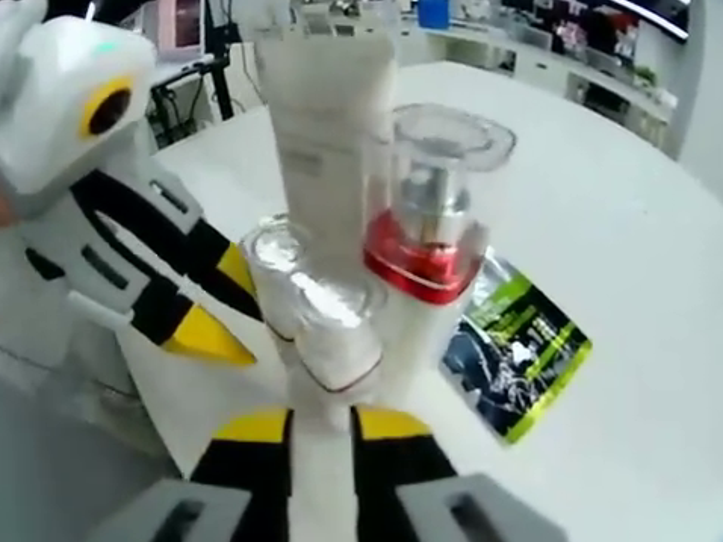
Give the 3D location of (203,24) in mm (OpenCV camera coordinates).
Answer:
(-274, -455, 398)

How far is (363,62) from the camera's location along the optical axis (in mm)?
78

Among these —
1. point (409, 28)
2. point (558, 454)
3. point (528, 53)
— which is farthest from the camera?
point (409, 28)

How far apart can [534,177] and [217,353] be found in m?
0.42

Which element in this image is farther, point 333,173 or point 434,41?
point 434,41

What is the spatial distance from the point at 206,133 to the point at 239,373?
478 mm

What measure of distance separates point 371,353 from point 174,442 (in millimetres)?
157

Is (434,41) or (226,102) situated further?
(434,41)

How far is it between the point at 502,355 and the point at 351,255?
15.7cm

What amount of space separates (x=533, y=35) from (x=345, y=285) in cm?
355.0

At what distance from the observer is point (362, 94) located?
85 mm

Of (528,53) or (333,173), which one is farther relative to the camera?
(528,53)

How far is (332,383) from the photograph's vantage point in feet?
0.38

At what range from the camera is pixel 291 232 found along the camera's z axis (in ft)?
0.39

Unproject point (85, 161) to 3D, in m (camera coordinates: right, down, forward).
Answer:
(-0.113, -0.046, 0.089)

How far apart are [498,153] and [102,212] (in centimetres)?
17.5

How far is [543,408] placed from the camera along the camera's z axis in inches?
7.07

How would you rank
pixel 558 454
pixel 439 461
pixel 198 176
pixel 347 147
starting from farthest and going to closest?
pixel 198 176 → pixel 558 454 → pixel 347 147 → pixel 439 461

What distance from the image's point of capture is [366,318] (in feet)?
0.32

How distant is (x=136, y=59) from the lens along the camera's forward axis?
73 mm

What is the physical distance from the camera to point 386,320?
11.3 centimetres

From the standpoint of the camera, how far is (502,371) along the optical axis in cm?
20.0

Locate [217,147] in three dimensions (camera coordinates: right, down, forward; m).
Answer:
(-0.228, -0.200, 0.445)
